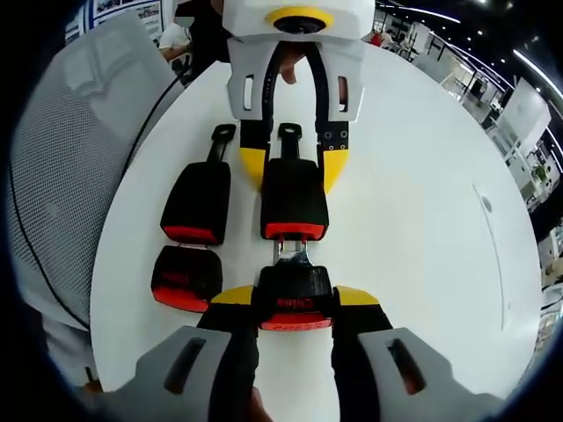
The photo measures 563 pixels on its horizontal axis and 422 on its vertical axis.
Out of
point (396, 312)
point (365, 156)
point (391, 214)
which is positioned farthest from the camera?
point (365, 156)

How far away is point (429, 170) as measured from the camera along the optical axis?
22.8cm

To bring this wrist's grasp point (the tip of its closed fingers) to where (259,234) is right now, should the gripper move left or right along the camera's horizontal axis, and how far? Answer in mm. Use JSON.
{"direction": "left", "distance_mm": 27}

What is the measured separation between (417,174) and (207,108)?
0.340 meters

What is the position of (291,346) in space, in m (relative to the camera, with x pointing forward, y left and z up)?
(0.115, -0.003, -0.102)

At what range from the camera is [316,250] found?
15.6 centimetres

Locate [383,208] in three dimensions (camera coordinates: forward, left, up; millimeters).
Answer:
(184, -105, 3)

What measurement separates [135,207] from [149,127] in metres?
0.164

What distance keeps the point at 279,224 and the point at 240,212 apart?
0.051 m

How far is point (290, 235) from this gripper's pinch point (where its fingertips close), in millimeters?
48

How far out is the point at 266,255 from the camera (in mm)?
150

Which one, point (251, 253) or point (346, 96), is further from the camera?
point (251, 253)

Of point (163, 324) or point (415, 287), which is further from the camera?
point (415, 287)

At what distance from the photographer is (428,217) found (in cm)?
18.5

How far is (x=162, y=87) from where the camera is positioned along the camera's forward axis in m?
0.241

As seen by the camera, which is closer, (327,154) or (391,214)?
(327,154)

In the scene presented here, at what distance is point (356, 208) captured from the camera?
18.1 cm

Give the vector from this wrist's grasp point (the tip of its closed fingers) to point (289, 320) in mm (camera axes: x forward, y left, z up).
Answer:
(-18, 2, -9)

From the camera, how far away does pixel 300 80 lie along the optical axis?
0.324m

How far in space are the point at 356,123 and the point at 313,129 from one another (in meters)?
0.080

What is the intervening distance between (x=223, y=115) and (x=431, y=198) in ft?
1.051

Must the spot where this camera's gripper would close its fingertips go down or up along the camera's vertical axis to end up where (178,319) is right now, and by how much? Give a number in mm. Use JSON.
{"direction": "down", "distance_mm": 26}

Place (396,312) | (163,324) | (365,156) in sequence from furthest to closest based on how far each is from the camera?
1. (365,156)
2. (396,312)
3. (163,324)

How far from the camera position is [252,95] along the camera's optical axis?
0.112 meters

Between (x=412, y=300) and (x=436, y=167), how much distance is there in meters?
0.230

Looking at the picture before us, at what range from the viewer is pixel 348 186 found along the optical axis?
0.193m

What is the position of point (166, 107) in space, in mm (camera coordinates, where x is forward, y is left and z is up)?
(259, 227, 196)
